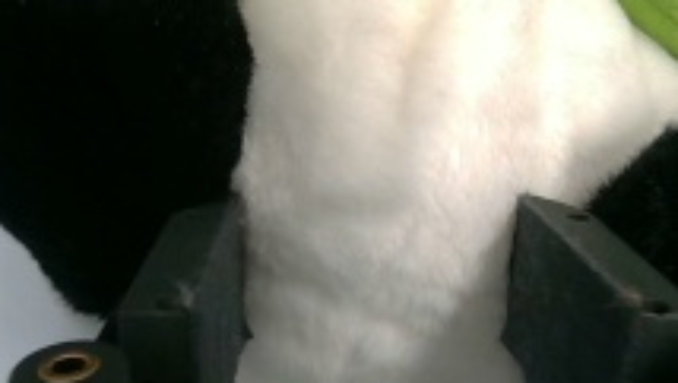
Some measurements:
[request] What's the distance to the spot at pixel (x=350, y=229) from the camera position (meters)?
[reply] 0.104 meters from the camera.
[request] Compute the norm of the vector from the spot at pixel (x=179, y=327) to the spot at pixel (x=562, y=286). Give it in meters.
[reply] About 0.045 meters, straight-line.
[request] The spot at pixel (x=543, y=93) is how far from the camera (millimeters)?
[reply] Looks like 112 millimeters.
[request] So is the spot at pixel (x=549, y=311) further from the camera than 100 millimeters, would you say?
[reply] No.
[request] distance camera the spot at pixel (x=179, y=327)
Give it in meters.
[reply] It's about 0.067 meters away.
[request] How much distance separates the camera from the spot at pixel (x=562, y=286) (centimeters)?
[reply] The spot at pixel (x=562, y=286) sits about 8.2 centimeters away.
